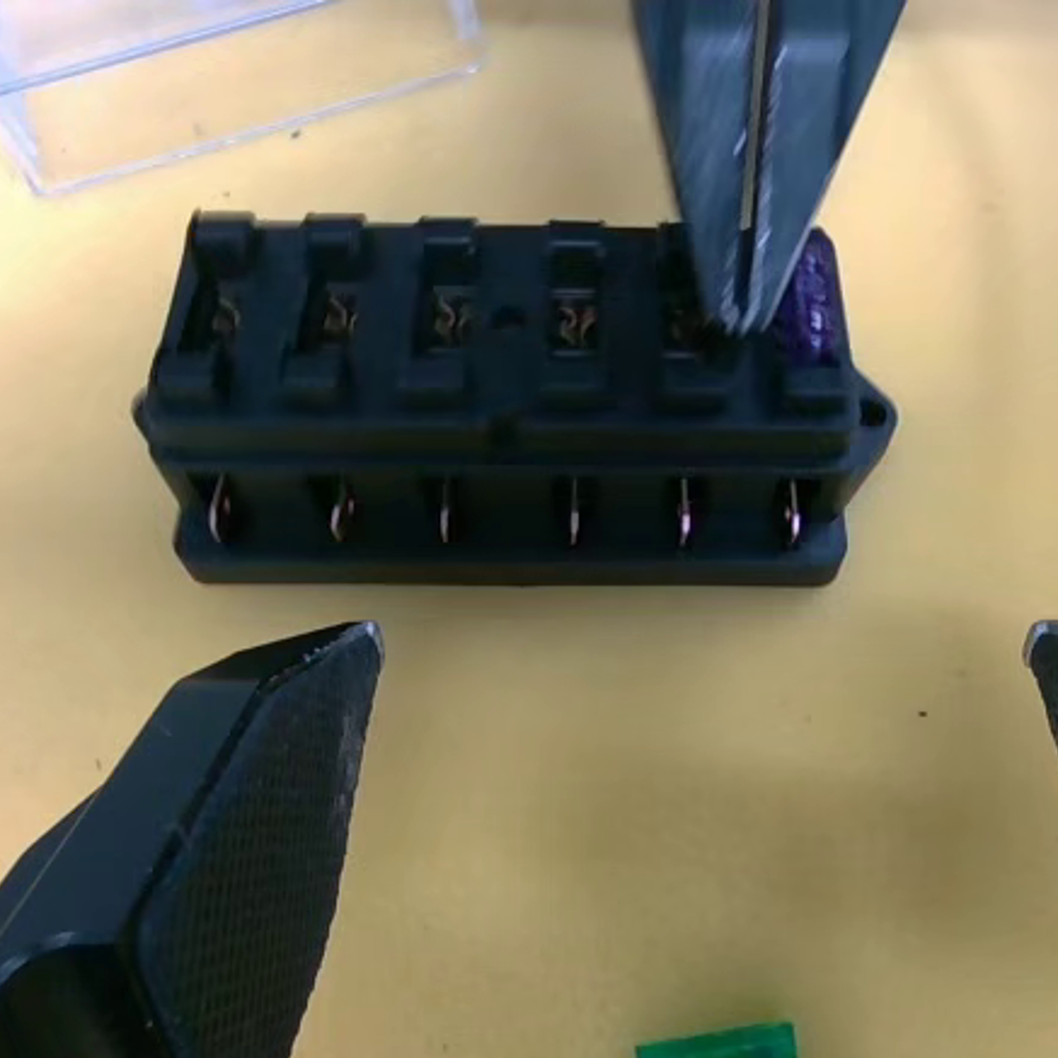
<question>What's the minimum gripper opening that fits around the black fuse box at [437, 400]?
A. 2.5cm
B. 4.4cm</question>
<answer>B</answer>
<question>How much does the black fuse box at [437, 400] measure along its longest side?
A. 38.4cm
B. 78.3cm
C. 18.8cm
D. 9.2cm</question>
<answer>D</answer>
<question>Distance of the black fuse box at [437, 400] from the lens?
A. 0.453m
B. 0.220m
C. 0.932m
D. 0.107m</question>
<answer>D</answer>
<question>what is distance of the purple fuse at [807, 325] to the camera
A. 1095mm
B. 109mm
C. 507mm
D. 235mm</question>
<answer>B</answer>
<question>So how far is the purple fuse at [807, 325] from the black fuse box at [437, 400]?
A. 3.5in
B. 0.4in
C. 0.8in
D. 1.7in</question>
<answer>D</answer>
